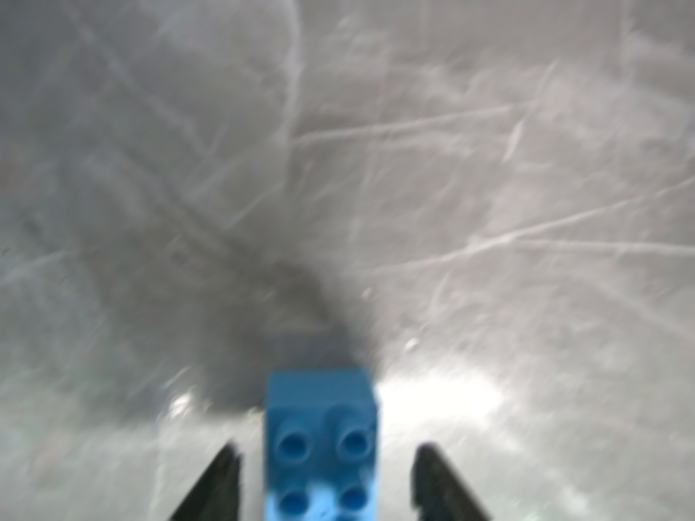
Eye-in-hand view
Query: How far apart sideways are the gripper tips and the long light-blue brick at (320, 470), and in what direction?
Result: Left by 0.4 cm.
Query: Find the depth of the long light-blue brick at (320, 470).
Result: 9.5 cm.
